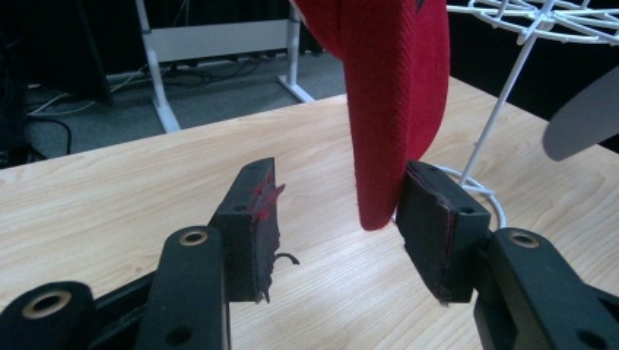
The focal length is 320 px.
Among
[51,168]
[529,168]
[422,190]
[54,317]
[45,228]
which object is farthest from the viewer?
[529,168]

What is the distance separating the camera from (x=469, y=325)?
250mm

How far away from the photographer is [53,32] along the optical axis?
4.125 feet

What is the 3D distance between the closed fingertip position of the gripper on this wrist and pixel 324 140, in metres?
0.34

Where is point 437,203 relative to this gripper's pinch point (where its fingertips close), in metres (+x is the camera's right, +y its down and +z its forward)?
(0.021, 0.000, -0.035)

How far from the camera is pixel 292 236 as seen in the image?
1.005ft

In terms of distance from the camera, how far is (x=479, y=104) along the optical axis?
1.913ft

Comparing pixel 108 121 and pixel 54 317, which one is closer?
pixel 54 317

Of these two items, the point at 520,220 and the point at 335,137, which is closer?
the point at 520,220

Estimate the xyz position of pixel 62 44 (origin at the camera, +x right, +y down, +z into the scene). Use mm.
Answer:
(-1002, -531, 1277)

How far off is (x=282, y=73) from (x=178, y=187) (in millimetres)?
1866

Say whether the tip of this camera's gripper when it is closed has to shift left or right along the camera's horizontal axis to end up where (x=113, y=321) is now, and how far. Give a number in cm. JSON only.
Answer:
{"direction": "left", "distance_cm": 4.9}

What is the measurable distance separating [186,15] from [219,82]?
0.40 metres

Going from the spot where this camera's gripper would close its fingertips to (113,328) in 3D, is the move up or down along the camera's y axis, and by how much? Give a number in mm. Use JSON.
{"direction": "down", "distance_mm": 22}

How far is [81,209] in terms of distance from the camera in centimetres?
30.9

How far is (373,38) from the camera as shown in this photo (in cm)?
7.4

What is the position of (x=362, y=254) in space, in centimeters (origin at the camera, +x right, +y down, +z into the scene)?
(5.1, 7.5, 29.7)

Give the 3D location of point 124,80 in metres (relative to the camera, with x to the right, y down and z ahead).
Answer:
(-1.029, -0.526, 1.763)

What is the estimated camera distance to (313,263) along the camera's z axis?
0.28 metres

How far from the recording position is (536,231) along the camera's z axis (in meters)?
0.34

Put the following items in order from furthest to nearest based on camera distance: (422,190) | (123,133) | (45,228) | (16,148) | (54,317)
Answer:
1. (123,133)
2. (16,148)
3. (45,228)
4. (422,190)
5. (54,317)

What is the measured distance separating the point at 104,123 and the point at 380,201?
1.72 m

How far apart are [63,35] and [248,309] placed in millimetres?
1511

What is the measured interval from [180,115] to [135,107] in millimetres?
259

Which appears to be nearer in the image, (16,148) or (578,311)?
(578,311)

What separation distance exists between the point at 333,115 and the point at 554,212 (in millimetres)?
313

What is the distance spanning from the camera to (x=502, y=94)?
10.28 inches
